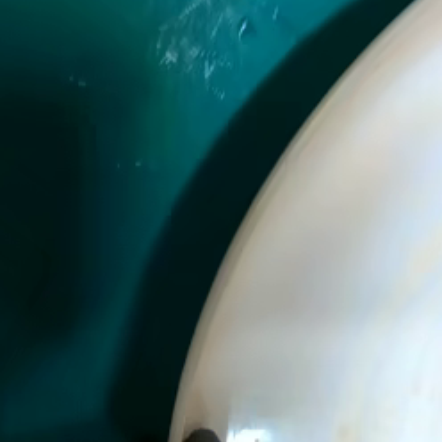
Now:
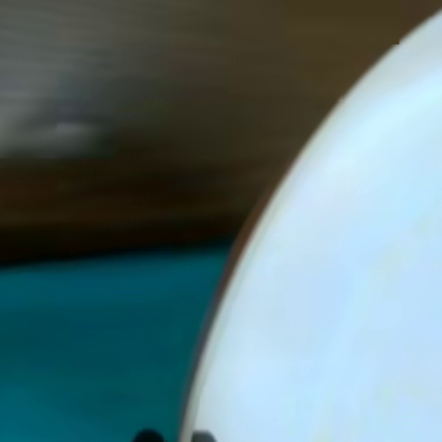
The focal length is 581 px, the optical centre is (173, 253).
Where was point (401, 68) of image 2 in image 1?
moved
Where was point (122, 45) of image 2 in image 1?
out of view
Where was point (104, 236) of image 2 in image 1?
out of view
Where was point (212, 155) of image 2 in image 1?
out of view
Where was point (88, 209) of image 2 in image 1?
out of view
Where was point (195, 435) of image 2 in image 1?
on the gripper
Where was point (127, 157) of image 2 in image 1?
out of view
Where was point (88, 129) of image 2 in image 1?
out of view
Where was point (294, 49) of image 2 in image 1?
out of view
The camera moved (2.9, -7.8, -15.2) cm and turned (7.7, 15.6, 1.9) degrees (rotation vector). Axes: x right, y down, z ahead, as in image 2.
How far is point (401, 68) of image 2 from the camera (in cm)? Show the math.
Match in image 1: it moved, so can't triangulate
Depth ≈ 8.9 cm
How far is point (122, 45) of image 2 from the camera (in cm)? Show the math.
Match in image 1: out of view, so can't triangulate
Depth ≈ 23.7 cm
